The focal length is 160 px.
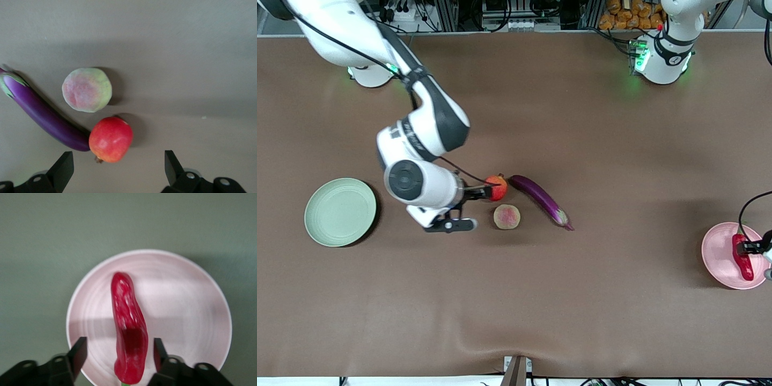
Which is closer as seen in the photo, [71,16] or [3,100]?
[71,16]

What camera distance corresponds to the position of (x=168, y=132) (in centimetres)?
29.9

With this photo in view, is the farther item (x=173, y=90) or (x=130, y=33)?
(x=173, y=90)

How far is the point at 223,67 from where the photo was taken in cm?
24.1

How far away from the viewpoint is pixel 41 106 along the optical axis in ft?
0.994

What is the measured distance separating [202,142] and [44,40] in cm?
34.6

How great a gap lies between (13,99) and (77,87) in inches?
6.54

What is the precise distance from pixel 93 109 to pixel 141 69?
10.3 cm

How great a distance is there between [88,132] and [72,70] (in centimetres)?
13.5

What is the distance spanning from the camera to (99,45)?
25.9 cm

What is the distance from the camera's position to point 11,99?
1.089ft

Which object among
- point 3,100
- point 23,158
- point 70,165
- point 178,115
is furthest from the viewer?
point 23,158

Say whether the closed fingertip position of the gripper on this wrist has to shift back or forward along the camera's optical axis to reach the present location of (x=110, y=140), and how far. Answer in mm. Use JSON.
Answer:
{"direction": "forward", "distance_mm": 85}

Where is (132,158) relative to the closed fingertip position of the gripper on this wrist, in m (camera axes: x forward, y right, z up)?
(0.174, 0.018, -0.074)

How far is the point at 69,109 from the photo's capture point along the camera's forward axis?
0.316 m

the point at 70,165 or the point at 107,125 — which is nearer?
the point at 70,165

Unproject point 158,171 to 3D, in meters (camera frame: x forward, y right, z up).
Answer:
(0.340, 0.064, -0.163)

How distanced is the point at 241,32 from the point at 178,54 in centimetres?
8.9

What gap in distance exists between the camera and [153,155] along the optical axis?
0.326 m

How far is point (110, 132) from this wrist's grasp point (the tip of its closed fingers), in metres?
0.093

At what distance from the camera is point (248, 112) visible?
0.260 meters

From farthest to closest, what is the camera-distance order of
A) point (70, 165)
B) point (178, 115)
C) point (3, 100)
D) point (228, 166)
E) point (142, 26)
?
point (3, 100) > point (228, 166) > point (178, 115) > point (142, 26) > point (70, 165)

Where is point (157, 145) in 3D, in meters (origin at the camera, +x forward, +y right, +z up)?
(0.315, 0.056, -0.098)

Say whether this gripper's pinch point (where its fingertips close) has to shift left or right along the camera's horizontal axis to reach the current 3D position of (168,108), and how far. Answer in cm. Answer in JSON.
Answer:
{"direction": "right", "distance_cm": 8.0}

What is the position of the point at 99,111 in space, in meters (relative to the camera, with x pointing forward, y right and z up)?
(0.307, -0.060, -0.028)

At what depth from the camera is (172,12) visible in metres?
0.224

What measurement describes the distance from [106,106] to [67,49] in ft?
0.403
